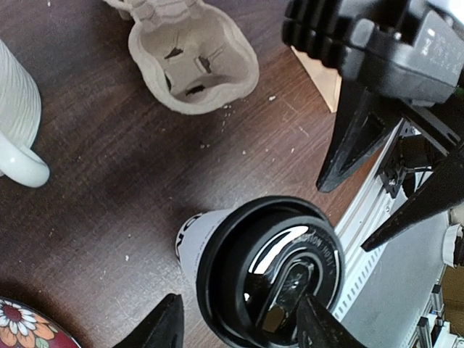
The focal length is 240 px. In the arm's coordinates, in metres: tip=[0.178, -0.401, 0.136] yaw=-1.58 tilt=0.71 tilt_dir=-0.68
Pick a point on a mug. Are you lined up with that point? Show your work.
Mug: pixel (27, 163)
Where the gripper would land if it went straight down: (240, 306)
Error right in the picture ≈ -0.108 m
Error up in the picture ≈ 0.063 m
Picture right, in the arm's axes = (cos(yaw), sin(yaw)) = (cos(-1.58), sin(-1.58)) = (-0.009, -1.000)
Picture up, in the arm's axes = (-sin(yaw), cos(yaw)) = (1.000, -0.009)
Move = error right × picture right + error up × picture up = -0.108 × (-0.009, -1.000) + 0.063 × (1.000, -0.009) = (0.064, 0.107) m
New position = tip + move = (0.178, -0.401) + (0.064, 0.107) = (0.242, -0.294) m
Distance to move = √(0.064² + 0.107²) = 0.125 m
Lined up (within 0.02 m)? 0.125 ≥ 0.02, so no
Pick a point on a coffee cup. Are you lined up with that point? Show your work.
Coffee cup: pixel (251, 259)
Where the gripper would land if it went straight down: (240, 306)
Error right in the picture ≈ 0.006 m
Error up in the picture ≈ 0.020 m
Picture right, in the arm's axes = (cos(yaw), sin(yaw)) = (cos(-1.58), sin(-1.58)) = (-0.009, -1.000)
Picture up, in the arm's axes = (-sin(yaw), cos(yaw)) = (1.000, -0.009)
Move = error right × picture right + error up × picture up = 0.006 × (-0.009, -1.000) + 0.020 × (1.000, -0.009) = (0.020, -0.006) m
New position = tip + move = (0.178, -0.401) + (0.020, -0.006) = (0.198, -0.407) m
Distance to move = √(0.020² + (-0.006)²) = 0.021 m
Lined up (within 0.02 m)? 0.021 ≥ 0.02, so no
